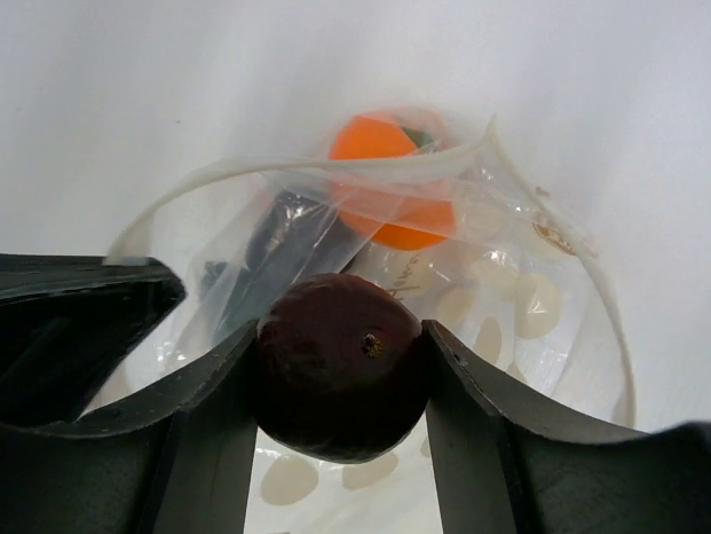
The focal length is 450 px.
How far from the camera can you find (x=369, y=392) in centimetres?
11.3

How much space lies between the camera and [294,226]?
0.282 metres

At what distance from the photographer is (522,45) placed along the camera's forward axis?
10.89 inches

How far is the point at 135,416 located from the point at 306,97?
0.266 metres

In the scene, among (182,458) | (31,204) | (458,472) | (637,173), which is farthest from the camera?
(31,204)

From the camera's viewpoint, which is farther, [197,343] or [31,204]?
[31,204]

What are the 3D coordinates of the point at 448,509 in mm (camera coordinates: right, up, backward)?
(23, -59, -108)

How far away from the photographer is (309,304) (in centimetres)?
12.2

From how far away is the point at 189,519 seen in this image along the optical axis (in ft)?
0.253

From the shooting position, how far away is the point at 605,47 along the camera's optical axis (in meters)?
0.268

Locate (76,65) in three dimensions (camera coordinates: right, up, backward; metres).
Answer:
(-0.209, 0.151, -0.333)

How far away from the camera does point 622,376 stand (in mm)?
264

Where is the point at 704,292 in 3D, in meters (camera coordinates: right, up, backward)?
(0.202, -0.015, -0.256)

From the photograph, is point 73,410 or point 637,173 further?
point 637,173

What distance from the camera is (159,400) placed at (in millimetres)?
82

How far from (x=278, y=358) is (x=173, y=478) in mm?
48

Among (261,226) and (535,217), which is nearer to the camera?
(535,217)

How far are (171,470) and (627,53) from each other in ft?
1.043

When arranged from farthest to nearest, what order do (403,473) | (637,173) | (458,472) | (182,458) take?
1. (403,473)
2. (637,173)
3. (458,472)
4. (182,458)

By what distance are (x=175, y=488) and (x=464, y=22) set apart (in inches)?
11.89

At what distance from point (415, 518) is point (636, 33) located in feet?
1.076

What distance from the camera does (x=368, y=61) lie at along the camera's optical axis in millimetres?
294

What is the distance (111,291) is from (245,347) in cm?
4.1
